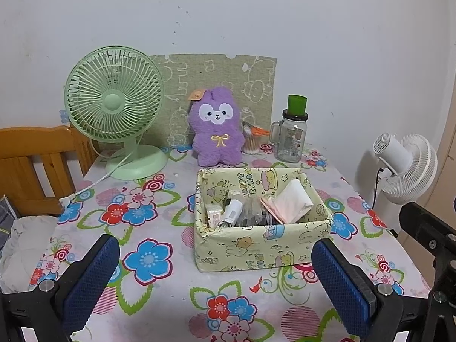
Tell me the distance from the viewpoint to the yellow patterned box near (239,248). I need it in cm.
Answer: 29.4
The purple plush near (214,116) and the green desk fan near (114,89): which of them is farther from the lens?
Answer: purple plush
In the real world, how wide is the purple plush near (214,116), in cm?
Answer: 12.1
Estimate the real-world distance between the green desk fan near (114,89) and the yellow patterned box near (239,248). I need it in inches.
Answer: 14.1
